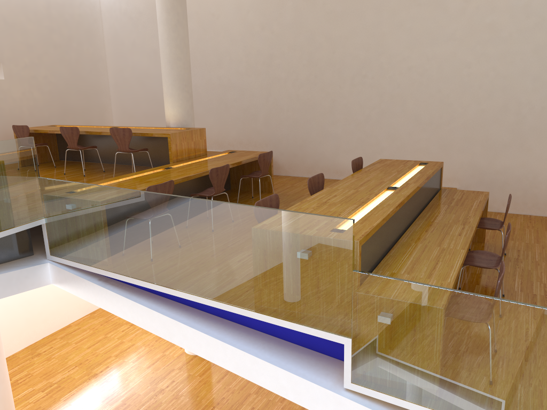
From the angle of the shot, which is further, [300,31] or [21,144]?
[300,31]

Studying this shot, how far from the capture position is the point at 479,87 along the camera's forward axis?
653 cm

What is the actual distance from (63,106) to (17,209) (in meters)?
5.18

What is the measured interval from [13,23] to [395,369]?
813cm

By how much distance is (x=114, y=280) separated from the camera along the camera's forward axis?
170 inches

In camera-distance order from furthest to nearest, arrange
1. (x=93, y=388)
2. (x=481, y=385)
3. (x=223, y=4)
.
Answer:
(x=223, y=4), (x=93, y=388), (x=481, y=385)

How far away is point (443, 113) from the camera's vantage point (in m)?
6.82

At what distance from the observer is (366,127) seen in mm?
7400

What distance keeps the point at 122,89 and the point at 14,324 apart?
15.9 feet

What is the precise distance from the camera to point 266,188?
7.00m

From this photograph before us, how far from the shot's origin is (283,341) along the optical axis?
11.7ft

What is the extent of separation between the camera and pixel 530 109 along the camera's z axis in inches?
248

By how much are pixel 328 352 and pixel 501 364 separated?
1241mm

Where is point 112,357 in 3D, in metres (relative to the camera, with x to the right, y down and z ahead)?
(-2.77, 2.63, 8.17)

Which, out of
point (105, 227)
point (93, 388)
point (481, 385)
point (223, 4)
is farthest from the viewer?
point (223, 4)

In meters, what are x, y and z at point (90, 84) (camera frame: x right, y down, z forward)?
(-3.60, -2.37, 9.28)

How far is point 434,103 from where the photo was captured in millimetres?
6850

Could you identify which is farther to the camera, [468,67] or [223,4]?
[223,4]

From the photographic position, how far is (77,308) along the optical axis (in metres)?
9.52

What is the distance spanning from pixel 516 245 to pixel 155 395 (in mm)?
5269

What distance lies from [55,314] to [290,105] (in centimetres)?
595

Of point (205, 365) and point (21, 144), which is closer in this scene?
point (21, 144)

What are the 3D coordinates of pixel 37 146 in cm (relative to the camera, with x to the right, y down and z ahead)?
(-362, -90, 725)
